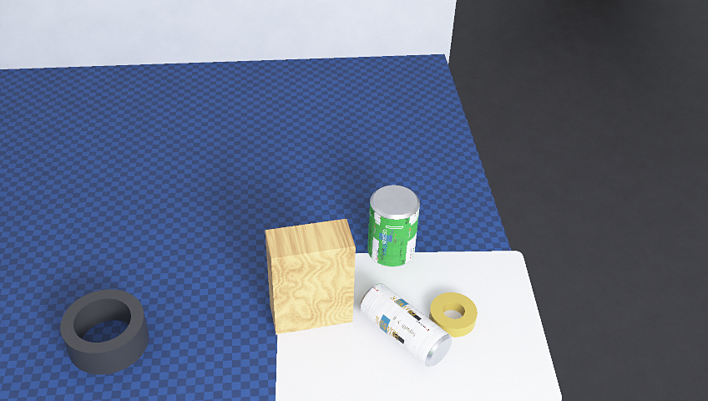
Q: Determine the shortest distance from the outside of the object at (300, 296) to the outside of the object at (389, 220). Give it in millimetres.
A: 78
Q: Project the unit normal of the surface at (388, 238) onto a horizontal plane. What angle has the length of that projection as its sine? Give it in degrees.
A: 90
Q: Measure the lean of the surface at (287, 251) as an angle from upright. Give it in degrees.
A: 90
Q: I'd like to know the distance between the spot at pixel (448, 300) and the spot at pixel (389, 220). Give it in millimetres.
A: 145
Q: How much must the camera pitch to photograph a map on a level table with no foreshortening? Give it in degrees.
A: 47
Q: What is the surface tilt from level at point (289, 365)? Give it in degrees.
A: 0
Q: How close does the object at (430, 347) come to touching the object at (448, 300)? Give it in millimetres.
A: 15
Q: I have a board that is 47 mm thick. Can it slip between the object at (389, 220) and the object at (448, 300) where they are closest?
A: Yes
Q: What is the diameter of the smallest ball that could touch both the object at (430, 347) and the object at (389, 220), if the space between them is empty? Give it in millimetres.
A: 66
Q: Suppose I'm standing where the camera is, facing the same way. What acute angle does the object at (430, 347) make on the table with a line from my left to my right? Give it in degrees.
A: 46
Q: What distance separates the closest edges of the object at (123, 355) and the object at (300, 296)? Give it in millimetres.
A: 175
